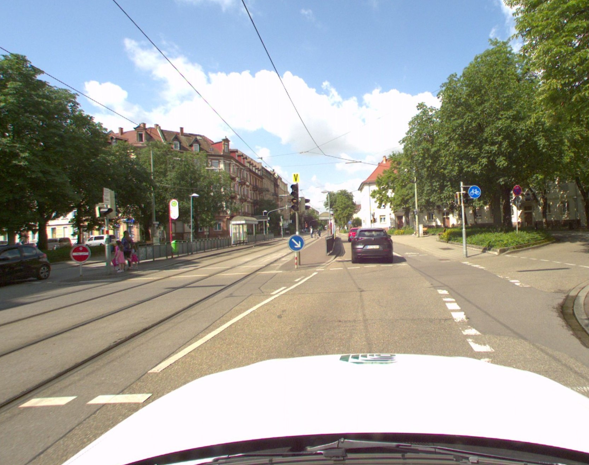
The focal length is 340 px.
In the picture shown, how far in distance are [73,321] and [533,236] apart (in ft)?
67.2

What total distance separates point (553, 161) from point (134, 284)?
2139 cm

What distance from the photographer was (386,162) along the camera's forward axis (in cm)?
7021

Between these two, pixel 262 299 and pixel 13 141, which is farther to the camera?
pixel 13 141

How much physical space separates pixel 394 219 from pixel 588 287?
6049 cm

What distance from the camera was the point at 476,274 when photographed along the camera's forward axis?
9.30 meters

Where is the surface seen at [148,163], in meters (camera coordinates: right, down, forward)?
(-16.07, -7.88, 43.36)

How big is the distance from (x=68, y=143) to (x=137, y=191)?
307 inches

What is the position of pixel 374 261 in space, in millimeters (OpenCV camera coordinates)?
(3599, 1285, 14846)

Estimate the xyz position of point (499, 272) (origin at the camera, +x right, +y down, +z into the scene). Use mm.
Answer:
(6036, 1187, 9165)

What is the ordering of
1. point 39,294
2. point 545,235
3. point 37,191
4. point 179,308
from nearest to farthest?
point 179,308 < point 39,294 < point 545,235 < point 37,191

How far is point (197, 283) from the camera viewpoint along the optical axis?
36.4 feet

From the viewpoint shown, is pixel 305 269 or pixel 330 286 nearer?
pixel 330 286

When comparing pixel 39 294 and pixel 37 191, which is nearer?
pixel 39 294

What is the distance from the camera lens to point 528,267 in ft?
31.9

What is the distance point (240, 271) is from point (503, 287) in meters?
9.33

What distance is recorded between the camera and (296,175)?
14.4m

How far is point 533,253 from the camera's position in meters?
13.8

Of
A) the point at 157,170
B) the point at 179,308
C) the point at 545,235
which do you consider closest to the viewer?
the point at 179,308

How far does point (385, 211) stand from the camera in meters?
66.2

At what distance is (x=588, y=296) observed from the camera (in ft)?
18.9

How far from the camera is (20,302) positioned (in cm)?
1036

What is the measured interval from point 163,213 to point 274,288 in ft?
123
